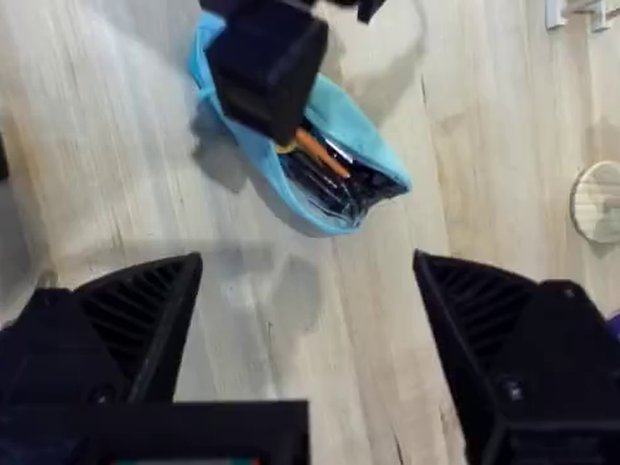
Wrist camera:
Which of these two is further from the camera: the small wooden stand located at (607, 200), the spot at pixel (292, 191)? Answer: the small wooden stand located at (607, 200)
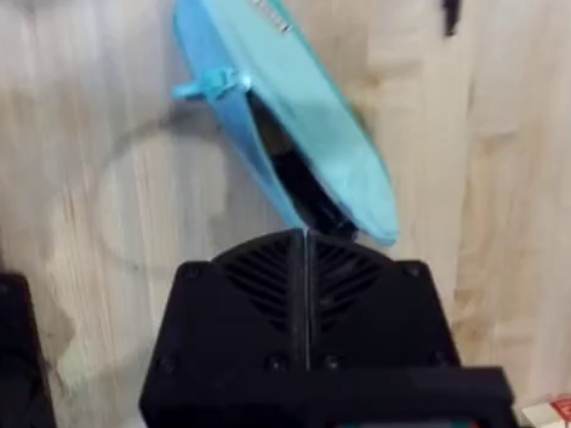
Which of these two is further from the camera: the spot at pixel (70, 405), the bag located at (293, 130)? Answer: the spot at pixel (70, 405)
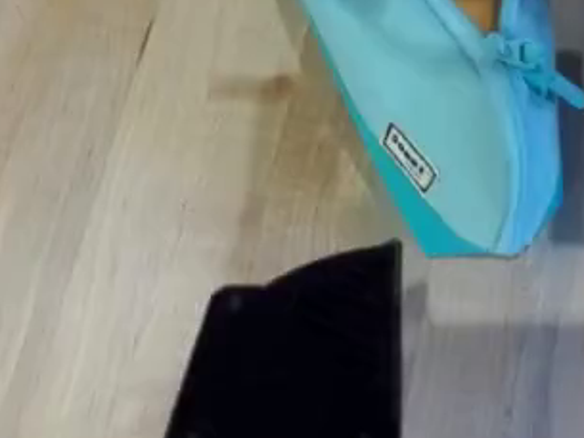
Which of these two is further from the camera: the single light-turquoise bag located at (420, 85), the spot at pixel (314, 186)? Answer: the spot at pixel (314, 186)
